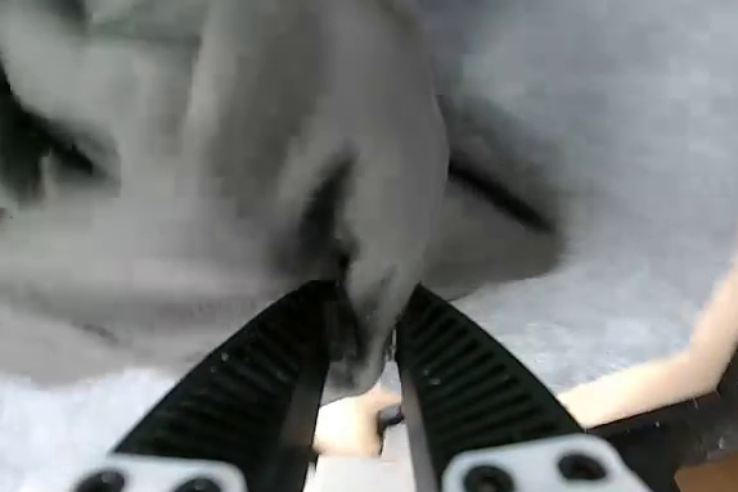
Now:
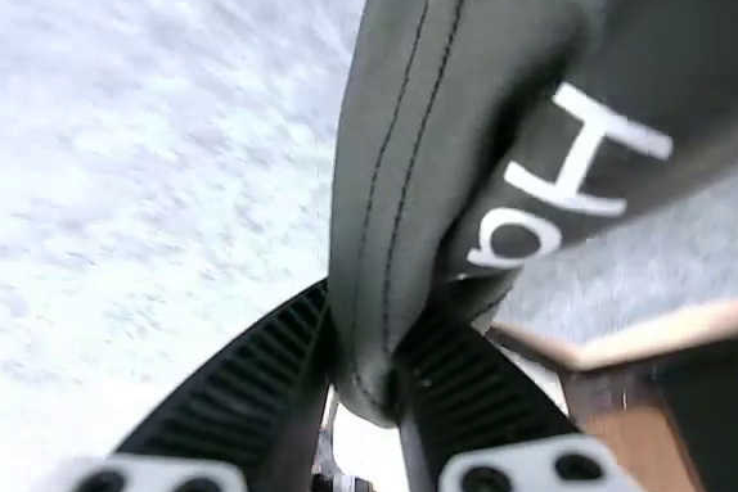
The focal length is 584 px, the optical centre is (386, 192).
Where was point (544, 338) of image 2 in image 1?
hidden
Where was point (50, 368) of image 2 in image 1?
[42, 446]
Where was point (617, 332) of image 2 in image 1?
hidden
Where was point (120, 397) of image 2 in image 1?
hidden
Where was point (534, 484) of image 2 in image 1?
on the gripper
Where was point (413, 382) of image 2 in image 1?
on the gripper
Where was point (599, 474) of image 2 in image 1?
on the gripper
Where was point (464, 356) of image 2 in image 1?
on the gripper
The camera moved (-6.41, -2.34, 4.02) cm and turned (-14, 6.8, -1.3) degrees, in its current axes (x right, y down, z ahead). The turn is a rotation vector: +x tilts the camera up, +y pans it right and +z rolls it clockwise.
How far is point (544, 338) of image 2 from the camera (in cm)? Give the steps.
Match in image 1: hidden, so can't triangulate
Depth by eye ~ 24.8 cm
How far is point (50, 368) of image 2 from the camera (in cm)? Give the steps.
Match in image 1: (42, 446)
Lens distortion: small
With the camera's turn undone = (42, 446) rotated by (14, -6.8, 1.3) degrees = (-33, 294)
Parallax in x = -33 - 50 = -83 px
Pixels from centre = -33 - 386 = -419 px
Depth = (focal length * move right - pixels from centre * move ahead) / parallax = (584 * (-6.41) - (-419) * 4.02) / (-83) = (-3743.44 - (-1684.38)) / (-83) = -2059.06 / (-83) = 24.8 cm
